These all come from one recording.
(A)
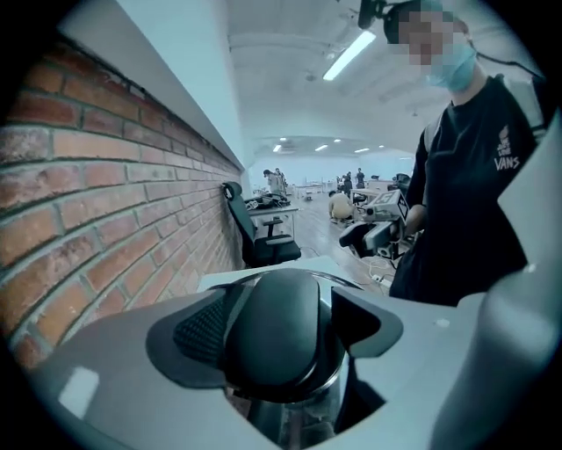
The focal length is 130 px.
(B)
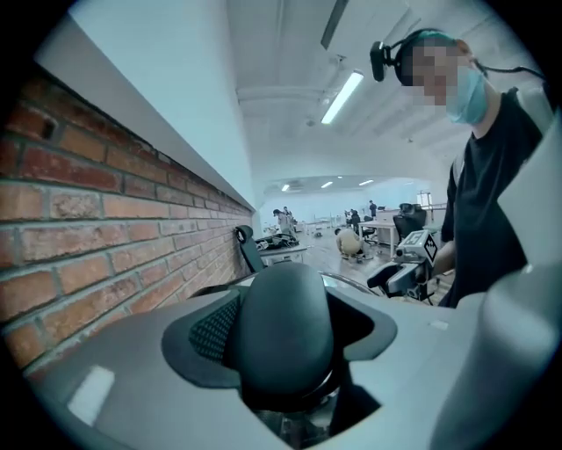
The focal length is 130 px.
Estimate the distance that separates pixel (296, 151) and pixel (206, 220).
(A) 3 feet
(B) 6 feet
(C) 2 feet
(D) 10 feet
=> D
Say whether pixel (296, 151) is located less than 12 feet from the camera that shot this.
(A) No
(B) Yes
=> B
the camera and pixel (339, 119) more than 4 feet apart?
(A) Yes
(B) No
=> A
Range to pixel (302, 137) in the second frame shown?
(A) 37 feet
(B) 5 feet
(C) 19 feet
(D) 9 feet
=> D
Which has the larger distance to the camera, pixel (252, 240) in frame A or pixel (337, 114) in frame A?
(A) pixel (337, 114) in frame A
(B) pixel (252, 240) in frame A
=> A
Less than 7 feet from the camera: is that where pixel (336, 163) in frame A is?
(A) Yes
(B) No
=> B
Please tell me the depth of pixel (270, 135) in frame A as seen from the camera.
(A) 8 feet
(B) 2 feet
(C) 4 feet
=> A
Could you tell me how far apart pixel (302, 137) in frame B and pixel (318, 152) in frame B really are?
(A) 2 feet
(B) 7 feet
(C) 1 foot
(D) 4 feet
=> A
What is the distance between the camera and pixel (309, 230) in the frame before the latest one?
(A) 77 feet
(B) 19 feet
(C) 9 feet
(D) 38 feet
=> C
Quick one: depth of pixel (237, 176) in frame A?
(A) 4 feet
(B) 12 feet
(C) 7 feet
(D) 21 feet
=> C
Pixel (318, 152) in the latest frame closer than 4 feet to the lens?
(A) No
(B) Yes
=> A
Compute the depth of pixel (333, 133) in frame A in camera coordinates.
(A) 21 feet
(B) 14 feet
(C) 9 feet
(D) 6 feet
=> C
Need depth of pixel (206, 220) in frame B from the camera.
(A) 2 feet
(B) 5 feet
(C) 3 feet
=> A
